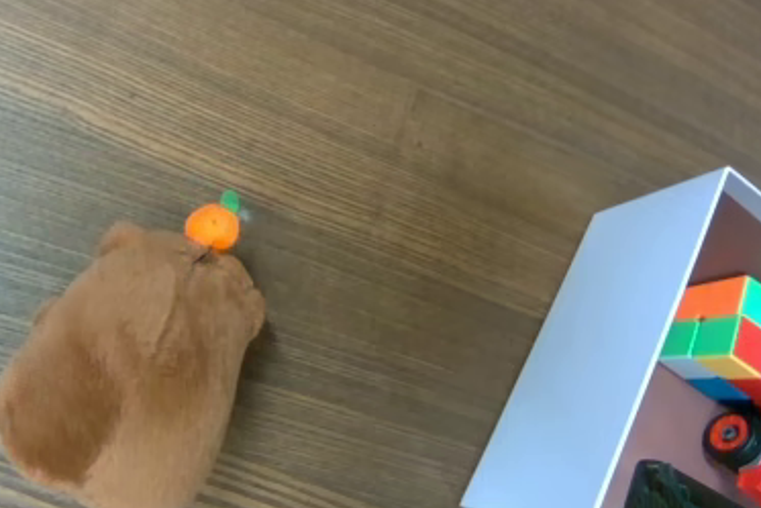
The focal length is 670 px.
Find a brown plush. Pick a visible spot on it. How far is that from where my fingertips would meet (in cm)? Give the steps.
Where the fingertips would meet: pixel (305, 492), depth ≈ 9.5 cm
Brown plush: pixel (113, 398), depth ≈ 21.8 cm
Forward = object depth - fingertip depth = 21.8 - 9.5 = 12.3 cm
Right of the fingertips ≈ -6.5 cm
Down from the fingertips ≈ 1.2 cm
Distance = sqrt(forward^2 + right^2 + down^2) = sqrt(12.3^2 + (-6.5)^2 + 1.2^2) = 14.0 cm
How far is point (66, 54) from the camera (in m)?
0.32
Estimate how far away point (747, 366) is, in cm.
33.7
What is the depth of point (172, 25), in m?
0.34
